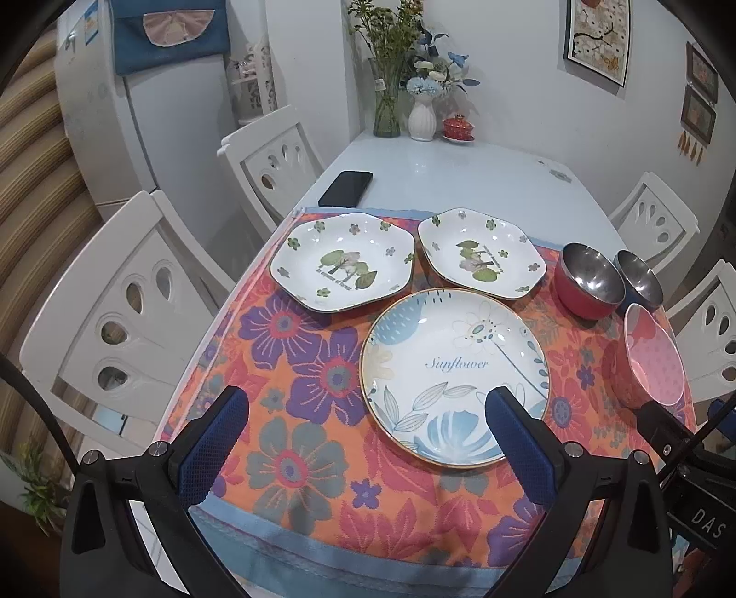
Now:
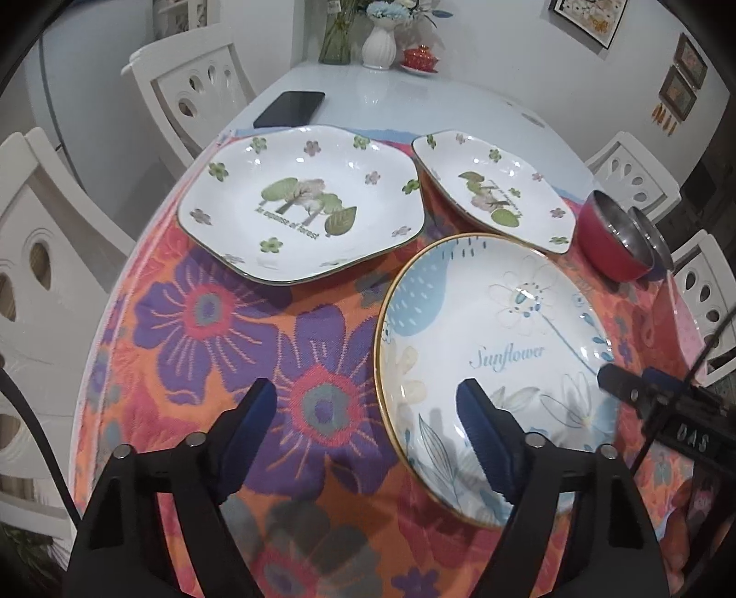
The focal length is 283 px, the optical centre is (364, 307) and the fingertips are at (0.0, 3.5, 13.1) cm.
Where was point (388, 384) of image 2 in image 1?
[368, 364]
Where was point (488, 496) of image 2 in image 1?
[420, 442]
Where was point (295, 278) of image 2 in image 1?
[333, 309]
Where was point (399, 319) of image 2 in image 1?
[383, 334]
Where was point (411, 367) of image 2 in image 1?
[387, 361]
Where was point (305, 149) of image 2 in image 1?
[350, 230]
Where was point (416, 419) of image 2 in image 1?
[383, 388]
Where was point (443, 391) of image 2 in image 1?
[405, 377]
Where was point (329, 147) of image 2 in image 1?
[364, 229]
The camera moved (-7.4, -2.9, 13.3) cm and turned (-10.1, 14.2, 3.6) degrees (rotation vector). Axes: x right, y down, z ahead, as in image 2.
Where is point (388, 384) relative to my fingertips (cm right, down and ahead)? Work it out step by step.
Same point in image 1: (368, 364)
Lens distortion: small
Without the rotation = (368, 364) rotated by (10.1, -14.2, -3.6) degrees = (299, 316)
Parallax in x = 299 - 388 = -89 px
Pixels from centre = 299 - 364 = -65 px
Depth = (focal length * move right - pixels from centre * move ahead) / parallax = (283 * (-7.4) - (-65) * 13.3) / (-89) = (-2094.2 - (-864.5)) / (-89) = -1229.7 / (-89) = 13.8 cm
Right of the camera = (x - centre x) * depth / focal length = (388 - 364) * 13.8 / 283 = 1.2 cm
Down from the camera = (y - centre y) * depth / focal length = (384 - 307) * 13.8 / 283 = 3.8 cm
Offset = (right, down, depth) - fingertips = (1.2, 3.8, 13.8) - (0.0, 3.5, 13.1) = (1.2, 0.3, 0.7) cm
If I closed now, would that point be between the fingertips? maybe
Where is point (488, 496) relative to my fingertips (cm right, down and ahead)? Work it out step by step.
Same point in image 1: (420, 442)
Lens distortion: too large to triangulate
Depth by eye ~ 11.9 cm
Right of the camera ~ 6.8 cm
Down from the camera ~ 10.4 cm
Offset = (right, down, depth) - fingertips = (6.8, 10.4, 11.9) - (0.0, 3.5, 13.1) = (6.8, 6.9, -1.2) cm
If I closed now, would that point be between the fingertips? no
